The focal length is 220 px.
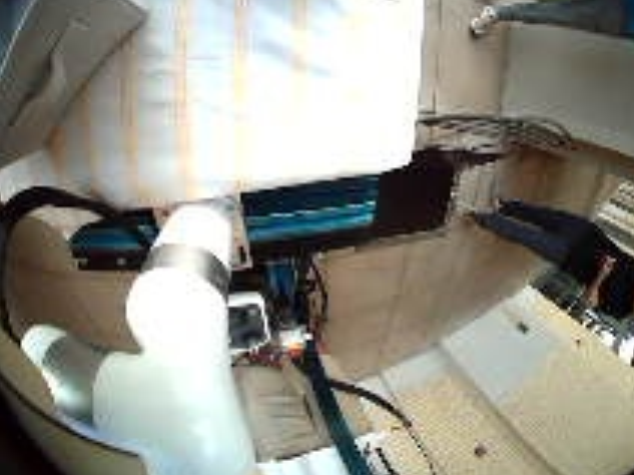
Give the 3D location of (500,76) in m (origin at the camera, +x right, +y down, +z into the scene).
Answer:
(1.244, -1.012, 0.940)

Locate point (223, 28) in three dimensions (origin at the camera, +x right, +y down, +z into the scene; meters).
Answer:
(-0.106, -0.198, 0.157)

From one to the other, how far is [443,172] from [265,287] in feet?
2.129

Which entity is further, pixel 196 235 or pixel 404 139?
pixel 404 139

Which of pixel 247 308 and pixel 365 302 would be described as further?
pixel 365 302

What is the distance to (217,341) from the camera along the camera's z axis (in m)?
0.171

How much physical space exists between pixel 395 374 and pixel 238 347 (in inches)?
112.22

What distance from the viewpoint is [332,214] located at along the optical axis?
39.6 centimetres

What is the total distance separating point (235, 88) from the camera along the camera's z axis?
196mm

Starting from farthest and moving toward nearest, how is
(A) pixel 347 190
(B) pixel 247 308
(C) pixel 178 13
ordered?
(B) pixel 247 308
(A) pixel 347 190
(C) pixel 178 13

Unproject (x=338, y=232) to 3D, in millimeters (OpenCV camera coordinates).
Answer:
(38, -7, 419)

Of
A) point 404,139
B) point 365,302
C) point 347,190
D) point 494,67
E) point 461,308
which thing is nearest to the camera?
point 404,139

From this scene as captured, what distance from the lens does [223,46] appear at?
16.8 cm

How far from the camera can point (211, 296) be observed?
19.8 cm

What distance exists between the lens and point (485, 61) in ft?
2.842

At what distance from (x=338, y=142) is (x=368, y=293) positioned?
1.570 m

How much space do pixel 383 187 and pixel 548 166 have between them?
2.542m

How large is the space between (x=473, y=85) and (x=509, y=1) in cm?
80.2

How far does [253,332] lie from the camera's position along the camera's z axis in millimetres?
517

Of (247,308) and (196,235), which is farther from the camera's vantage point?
(247,308)

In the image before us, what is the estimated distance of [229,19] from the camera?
0.498ft

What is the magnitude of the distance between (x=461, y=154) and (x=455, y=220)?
1249 mm

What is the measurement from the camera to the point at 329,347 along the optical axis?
196.7cm
